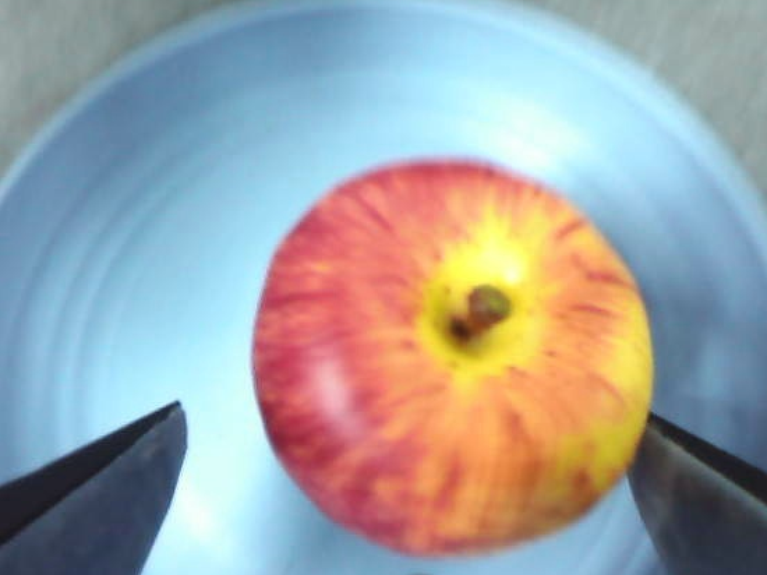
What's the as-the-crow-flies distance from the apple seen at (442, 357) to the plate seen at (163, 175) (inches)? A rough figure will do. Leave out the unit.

5

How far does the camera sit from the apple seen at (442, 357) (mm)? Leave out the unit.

95

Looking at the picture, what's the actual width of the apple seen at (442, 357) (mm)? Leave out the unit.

64

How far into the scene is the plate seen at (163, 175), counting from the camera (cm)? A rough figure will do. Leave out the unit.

18

